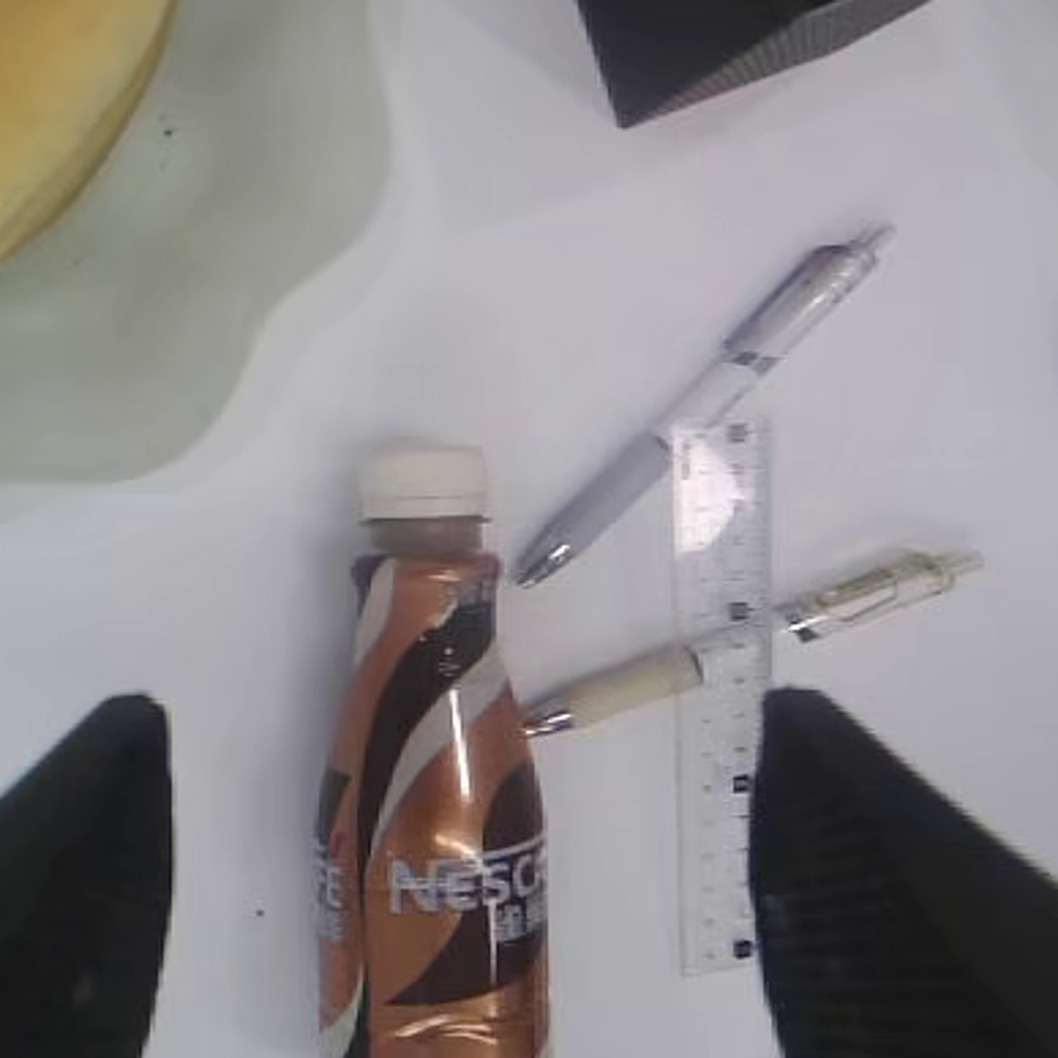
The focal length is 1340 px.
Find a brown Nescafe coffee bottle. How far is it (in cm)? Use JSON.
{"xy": [429, 805], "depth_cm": 31.0}
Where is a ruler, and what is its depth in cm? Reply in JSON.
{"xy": [721, 481], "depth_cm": 37.7}
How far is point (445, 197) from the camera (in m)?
0.363
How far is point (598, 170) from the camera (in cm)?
37.2
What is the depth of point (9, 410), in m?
0.338
